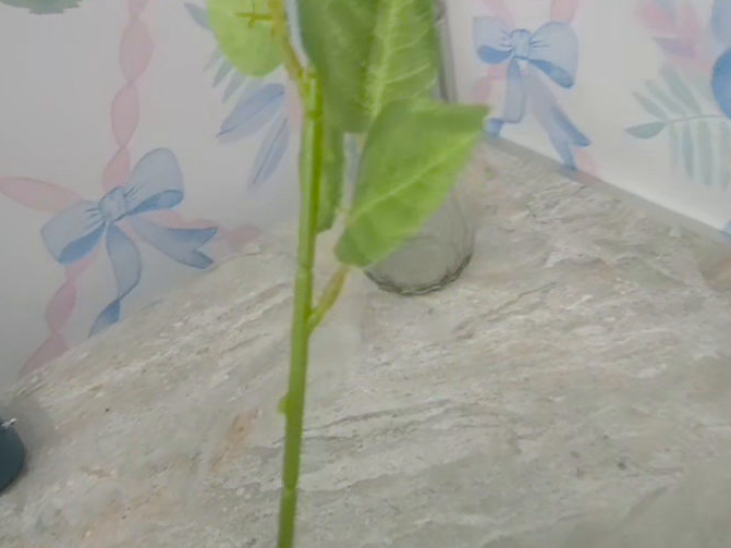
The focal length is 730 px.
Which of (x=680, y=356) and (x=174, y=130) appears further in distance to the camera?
(x=174, y=130)

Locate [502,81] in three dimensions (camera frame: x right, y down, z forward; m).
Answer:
(0.145, -0.196, 0.783)

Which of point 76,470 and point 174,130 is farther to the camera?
point 174,130

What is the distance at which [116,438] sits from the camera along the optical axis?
56.9cm

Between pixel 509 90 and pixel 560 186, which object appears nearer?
pixel 560 186

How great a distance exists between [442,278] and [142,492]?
0.288 metres

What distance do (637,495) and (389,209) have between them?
0.358m

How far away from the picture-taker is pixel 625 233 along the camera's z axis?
0.638 meters

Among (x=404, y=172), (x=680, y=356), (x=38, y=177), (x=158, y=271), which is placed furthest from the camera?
(x=158, y=271)

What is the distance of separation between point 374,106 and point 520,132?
652 mm

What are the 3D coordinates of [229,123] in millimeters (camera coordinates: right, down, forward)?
(-140, -144, 733)

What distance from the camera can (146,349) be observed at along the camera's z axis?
25.30 inches

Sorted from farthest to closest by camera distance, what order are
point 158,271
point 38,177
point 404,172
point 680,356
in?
point 158,271, point 38,177, point 680,356, point 404,172

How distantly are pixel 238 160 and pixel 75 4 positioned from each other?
0.217 m

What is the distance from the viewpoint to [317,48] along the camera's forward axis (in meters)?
0.178

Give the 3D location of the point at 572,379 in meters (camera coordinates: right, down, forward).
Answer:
(0.147, 0.070, 0.530)

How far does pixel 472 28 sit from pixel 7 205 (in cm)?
49.2

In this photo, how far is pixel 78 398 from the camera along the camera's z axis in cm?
61.1

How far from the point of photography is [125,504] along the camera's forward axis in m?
0.520

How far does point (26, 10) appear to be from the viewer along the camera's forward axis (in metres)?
0.573

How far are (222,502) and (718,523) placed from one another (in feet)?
1.024

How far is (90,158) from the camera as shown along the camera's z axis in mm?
657

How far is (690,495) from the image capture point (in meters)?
0.448
